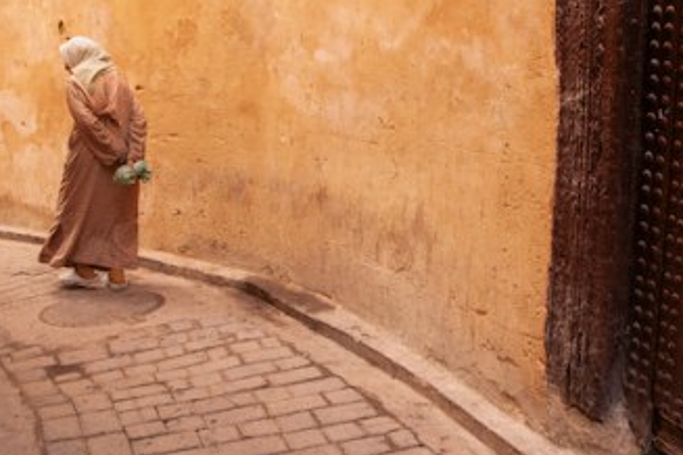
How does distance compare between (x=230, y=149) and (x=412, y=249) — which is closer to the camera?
(x=412, y=249)

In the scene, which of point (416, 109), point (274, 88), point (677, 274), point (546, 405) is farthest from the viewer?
point (274, 88)

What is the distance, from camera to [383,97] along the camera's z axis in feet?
16.6

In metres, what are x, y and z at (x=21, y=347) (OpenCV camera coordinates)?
(-1.79, 0.67, 5.63)

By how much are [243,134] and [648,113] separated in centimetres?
369

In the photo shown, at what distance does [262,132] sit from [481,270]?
8.21 feet

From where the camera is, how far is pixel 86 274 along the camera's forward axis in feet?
22.5

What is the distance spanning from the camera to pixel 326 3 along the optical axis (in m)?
5.55

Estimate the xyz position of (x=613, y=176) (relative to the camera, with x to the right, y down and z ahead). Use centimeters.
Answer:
(101, -19, 350)

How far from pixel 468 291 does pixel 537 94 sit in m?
1.07

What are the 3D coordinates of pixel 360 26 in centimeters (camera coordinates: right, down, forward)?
(10, -110, 522)

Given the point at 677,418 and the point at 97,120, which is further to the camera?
the point at 97,120

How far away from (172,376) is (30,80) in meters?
4.60

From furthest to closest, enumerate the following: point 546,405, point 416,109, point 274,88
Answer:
1. point 274,88
2. point 416,109
3. point 546,405

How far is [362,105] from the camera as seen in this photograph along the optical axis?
5.29 metres

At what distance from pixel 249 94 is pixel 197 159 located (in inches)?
33.7

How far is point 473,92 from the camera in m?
4.31

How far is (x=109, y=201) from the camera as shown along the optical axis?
6.76 m

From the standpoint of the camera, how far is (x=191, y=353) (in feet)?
17.8

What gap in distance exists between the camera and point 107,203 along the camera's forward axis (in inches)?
266

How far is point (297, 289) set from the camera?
6.21 m

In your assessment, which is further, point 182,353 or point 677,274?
point 182,353

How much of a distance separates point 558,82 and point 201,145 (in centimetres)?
385
